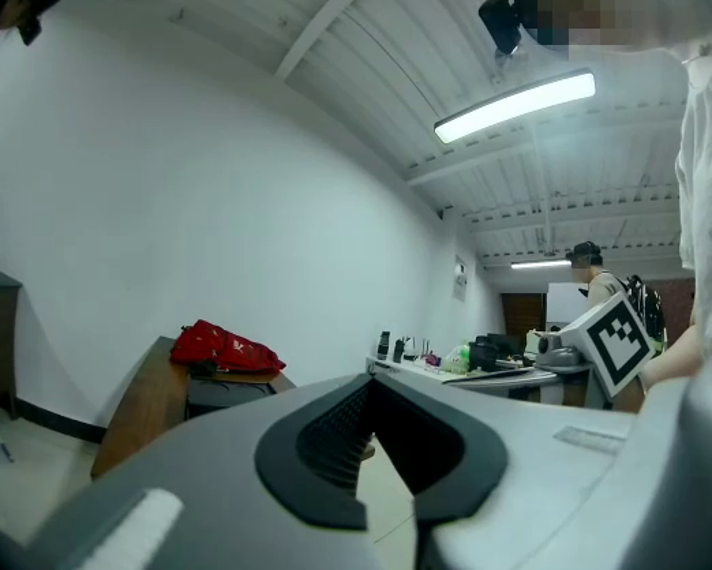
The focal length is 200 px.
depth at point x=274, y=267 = 1.26 m
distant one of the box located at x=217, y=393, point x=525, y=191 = point x=525, y=191
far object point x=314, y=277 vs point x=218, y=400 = point x=314, y=277
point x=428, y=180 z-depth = 2.12 m
